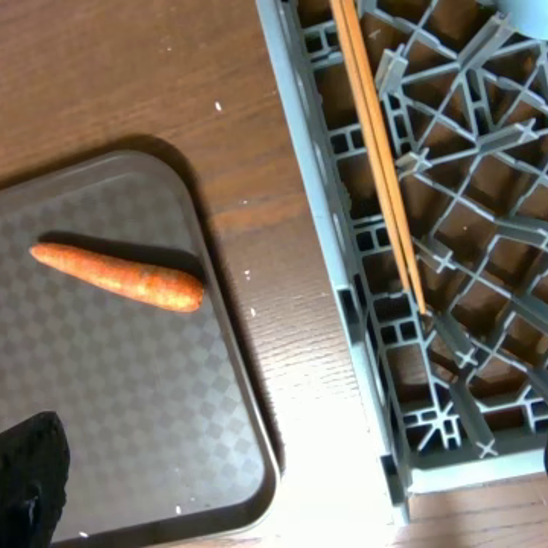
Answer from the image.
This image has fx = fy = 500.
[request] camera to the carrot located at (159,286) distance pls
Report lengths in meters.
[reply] around 0.348 metres
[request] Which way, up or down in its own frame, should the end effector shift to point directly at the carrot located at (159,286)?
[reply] down
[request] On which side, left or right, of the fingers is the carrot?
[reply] left
